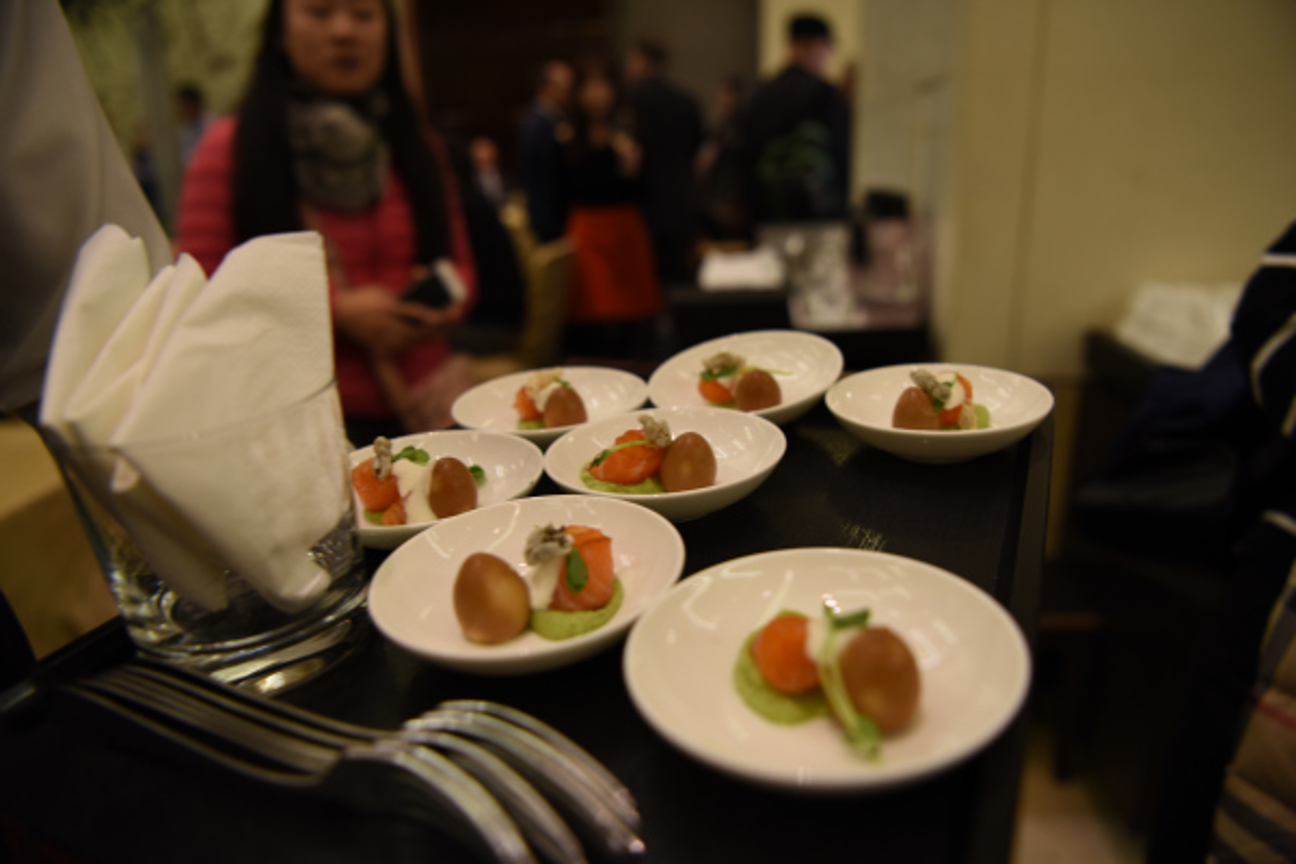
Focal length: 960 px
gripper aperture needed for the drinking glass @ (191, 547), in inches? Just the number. 3.9
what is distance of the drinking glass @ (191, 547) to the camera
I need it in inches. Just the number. 11.2
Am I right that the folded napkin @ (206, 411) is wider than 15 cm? no
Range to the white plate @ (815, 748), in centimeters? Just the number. 26.3
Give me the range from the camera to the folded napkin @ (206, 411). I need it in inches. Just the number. 10.9
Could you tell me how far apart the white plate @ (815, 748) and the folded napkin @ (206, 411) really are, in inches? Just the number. 7.7
